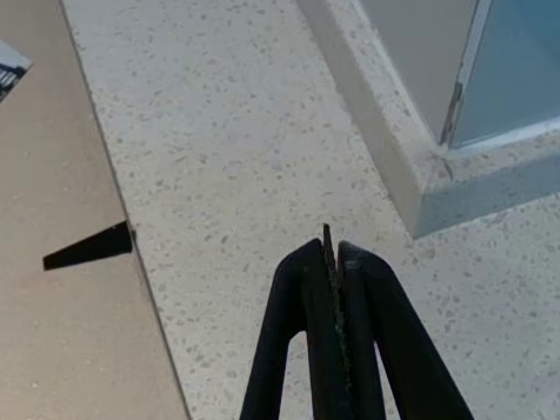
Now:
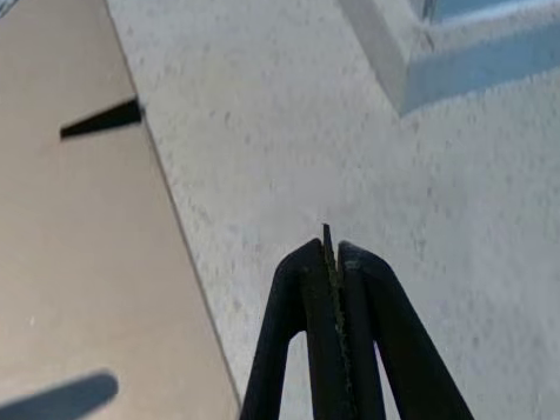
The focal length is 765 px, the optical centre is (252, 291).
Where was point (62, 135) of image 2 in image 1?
[46, 264]
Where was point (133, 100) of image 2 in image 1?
[123, 222]
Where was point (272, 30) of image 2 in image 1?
[273, 138]
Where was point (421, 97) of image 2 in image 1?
[438, 222]
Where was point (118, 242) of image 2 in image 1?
[106, 391]
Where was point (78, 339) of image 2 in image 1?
out of view
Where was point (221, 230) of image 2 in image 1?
[220, 374]
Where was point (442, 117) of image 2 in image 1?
[460, 240]
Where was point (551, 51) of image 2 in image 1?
out of view
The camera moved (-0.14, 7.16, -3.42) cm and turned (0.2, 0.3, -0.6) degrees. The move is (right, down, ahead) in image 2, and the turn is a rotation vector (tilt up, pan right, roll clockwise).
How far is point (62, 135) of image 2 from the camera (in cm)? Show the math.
Match in image 1: (46, 264)
Lens distortion: small
Corrected for the turn = (46, 264) rotated by (-0.2, -0.3, 0.6) degrees = (42, 264)
Disparity in y = 264 - 135 = 129 px
Pixels from centre = 264 - 291 = -27 px
Depth = (focal length * move down - pixels from centre * move ahead) / disparity = (765 * 7.16 - (-27) * (-3.42)) / 129 = (5477.4 - 92.34) / 129 = 5385.06 / 129 = 41.7 cm
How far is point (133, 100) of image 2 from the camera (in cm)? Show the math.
Match in image 1: (123, 222)
Lens distortion: small
Corrected for the turn = (123, 222) rotated by (-0.2, -0.3, 0.6) degrees = (120, 223)
Disparity in y = 223 - 100 = 123 px
Pixels from centre = 223 - 291 = -68 px
Depth = (focal length * move down - pixels from centre * move ahead) / disparity = (765 * 7.16 - (-68) * (-3.42)) / 123 = (5477.4 - 232.56) / 123 = 5244.84 / 123 = 42.6 cm
